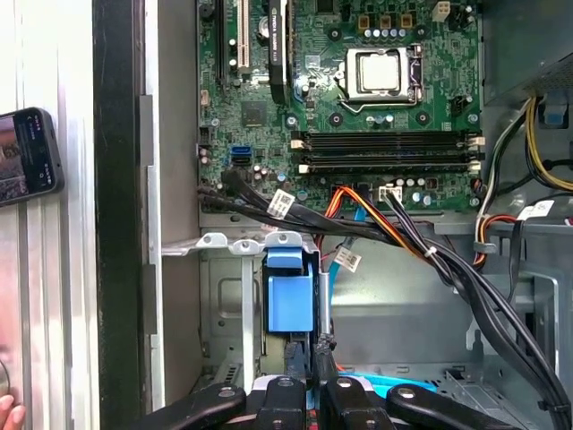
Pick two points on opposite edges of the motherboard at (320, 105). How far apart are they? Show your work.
True size ≈ 24.3 cm
Edges: (200, 105), (479, 105)
Size in the image = 479 − 200 = 279 px
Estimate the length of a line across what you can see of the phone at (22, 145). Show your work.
True size ≈ 7.9 cm
Edges: (16, 111), (33, 196)
Size in the image = √((33 − 16)² + (196 − 111)²) = 87 px
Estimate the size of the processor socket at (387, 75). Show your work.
True size ≈ 7.4 cm
Edges: (335, 76), (421, 75)
Size in the image = √((421 − 335)² + (76 − 75)²) = 86 px
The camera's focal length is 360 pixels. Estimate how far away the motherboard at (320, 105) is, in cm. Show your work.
Distance from the camera = focal length × true size / size in the image = 360 × 24.3 / 279 = 31.4 cm
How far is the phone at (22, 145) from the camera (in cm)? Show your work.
Distance from the camera = focal length × true size / size in the image = 360 × 7.9 / 87 = 32.7 cm
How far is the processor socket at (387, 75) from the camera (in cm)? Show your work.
Distance from the camera = focal length × true size / size in the image = 360 × 7.4 / 86 = 31.0 cm
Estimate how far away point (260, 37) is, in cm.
30.3
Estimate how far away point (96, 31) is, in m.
0.151
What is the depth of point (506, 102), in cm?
30.5
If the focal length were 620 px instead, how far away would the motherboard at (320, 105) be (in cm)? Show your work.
Distance from the camera = focal length × true size / size in the image = 620 × 24.3 / 279 = 54.0 cm
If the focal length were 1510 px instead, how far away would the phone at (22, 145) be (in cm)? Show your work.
Distance from the camera = focal length × true size / size in the image = 1510 × 7.9 / 87 = 137.1 cm
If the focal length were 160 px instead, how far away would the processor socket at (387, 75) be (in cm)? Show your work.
Distance from the camera = focal length × true size / size in the image = 160 × 7.4 / 86 = 13.8 cm
